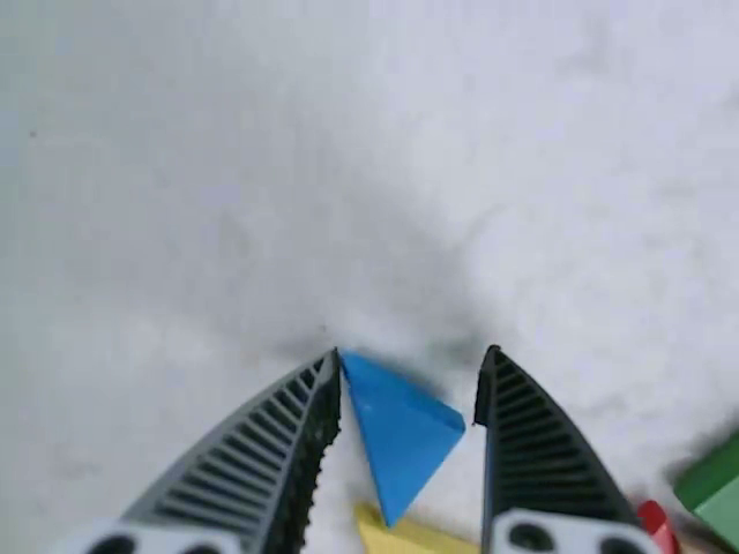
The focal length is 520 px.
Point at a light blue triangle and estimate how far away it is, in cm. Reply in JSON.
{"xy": [398, 433], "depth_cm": 11.8}
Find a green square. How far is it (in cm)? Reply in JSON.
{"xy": [710, 492], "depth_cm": 12.7}
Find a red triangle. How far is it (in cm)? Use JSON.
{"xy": [659, 521], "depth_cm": 13.1}
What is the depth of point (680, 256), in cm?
11.6
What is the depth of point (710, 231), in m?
0.115
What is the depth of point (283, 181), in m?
0.110
